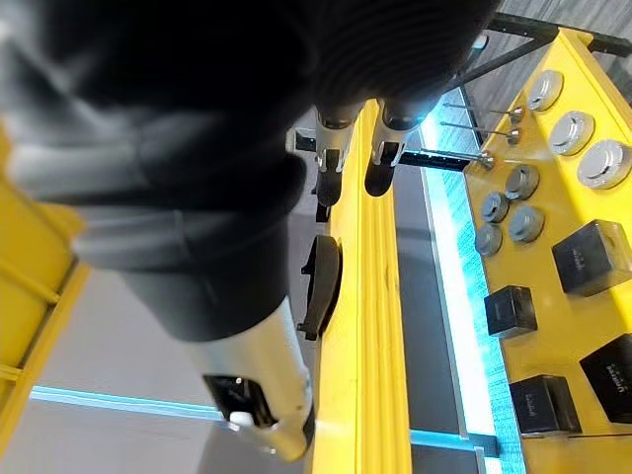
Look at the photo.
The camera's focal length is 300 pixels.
1. Is the spot at pixel (121, 235) more remote from the camera than the spot at pixel (287, 390)? (yes/no)
no
2. Is the spot at pixel (90, 142) more remote from the camera than the spot at pixel (615, 326)? (yes/no)
no
3. Is the spot at pixel (597, 265) more remote from the camera than the spot at pixel (564, 162)? (yes/no)
no
